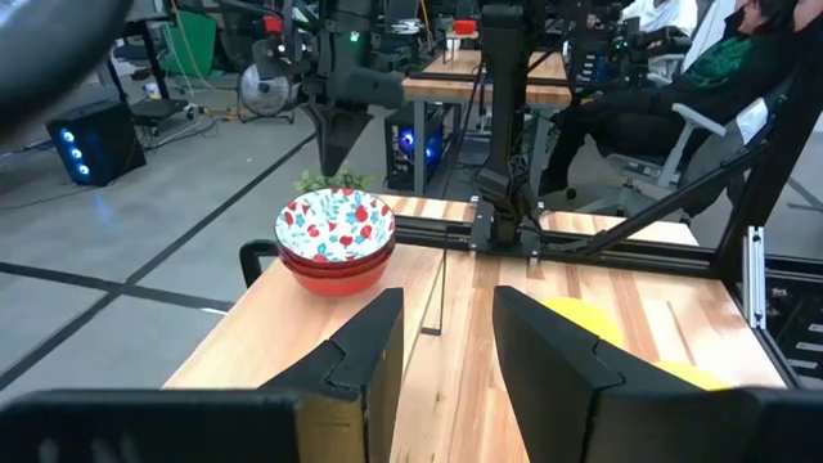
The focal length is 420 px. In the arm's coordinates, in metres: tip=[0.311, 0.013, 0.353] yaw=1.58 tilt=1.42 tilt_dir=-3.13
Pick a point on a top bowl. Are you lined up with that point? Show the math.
Top bowl: pixel (336, 223)
Spot straight below the gripper: below the image
Gap right in the image ≈ -0.105 m
Gap up in the image ≈ 0.330 m
Image right, in the arm's axes = (cos(yaw), sin(yaw)) = (cos(1.58), sin(1.58)) = (-0.009, 1.000)
Image up, in the arm's axes = (-sin(yaw), cos(yaw)) = (-1.000, -0.009)
Move = gap right · image right + gap up · image up = -0.105 · (-0.009, 1.000) + 0.330 · (-1.000, -0.009) = (-0.329, -0.108) m
New position = tip + move = (0.311, 0.013) + (-0.329, -0.108) = (-0.018, -0.095) m
Length of the move = √((-0.329)² + (-0.108)²) = 0.346 m
Lined up (within 0.02 m)? 0.346 ≥ 0.02, so no
